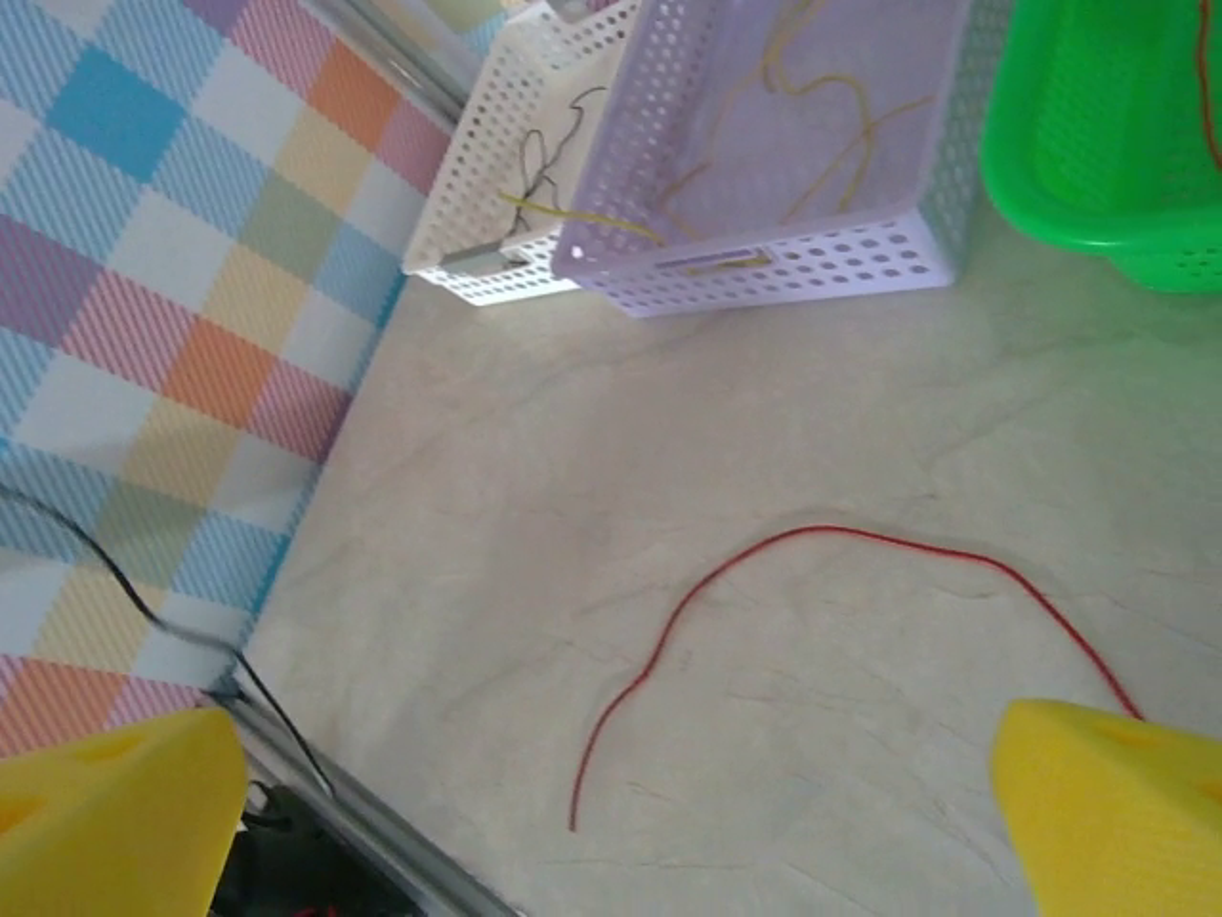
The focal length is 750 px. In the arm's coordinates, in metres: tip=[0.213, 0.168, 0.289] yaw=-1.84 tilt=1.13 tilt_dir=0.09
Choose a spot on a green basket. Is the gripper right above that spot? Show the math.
Green basket: pixel (1100, 167)
Spot straight below the gripper: (1055, 858)
Gap right in the picture ≈ 0.106 m
Gap up in the picture ≈ 0.276 m
Picture right, in the arm's axes = (cos(yaw), sin(yaw)) = (cos(-1.84), sin(-1.84)) = (-0.266, -0.964)
Picture up, in the arm's axes = (-sin(yaw), cos(yaw)) = (0.964, -0.266)
Move = gap right · picture right + gap up · picture up = 0.106 · (-0.266, -0.964) + 0.276 · (0.964, -0.266) = (0.238, -0.176) m
Goal = tip + move = (0.213, 0.168) + (0.238, -0.176) = (0.451, -0.008) m
Length of the move = √(0.238² + (-0.176)²) = 0.296 m
Lined up (within 0.02 m)? 0.296 ≥ 0.02, so no
